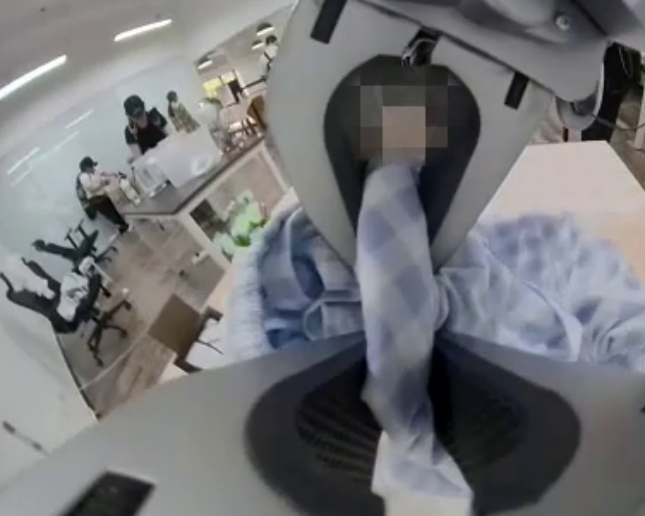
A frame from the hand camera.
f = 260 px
(1) Find the depth of point (474, 131). Roughly is fine.
Solution: Roughly 84 mm.
(2) Is point (592, 165) more in the foreground than the cloth seen at (397, 285)?
Solution: Nope
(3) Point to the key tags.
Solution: I can't tell, because I don't see any key tags.
(4) What depth does the camera see point (438, 129) at? Roughly is fine.
Solution: Around 93 mm.
